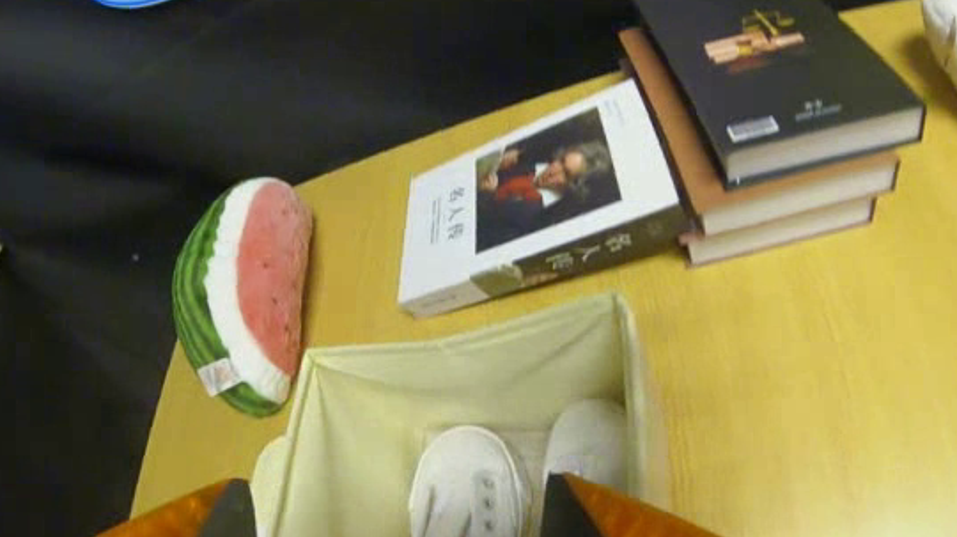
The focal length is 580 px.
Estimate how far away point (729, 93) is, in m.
0.360
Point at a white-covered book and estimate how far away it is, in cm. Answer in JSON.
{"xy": [536, 199], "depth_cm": 48.0}
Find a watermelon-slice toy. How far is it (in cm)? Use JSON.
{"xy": [243, 293], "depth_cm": 55.3}
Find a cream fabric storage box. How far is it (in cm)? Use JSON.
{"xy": [350, 456], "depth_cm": 35.9}
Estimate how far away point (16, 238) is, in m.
0.902
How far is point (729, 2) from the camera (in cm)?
42.0
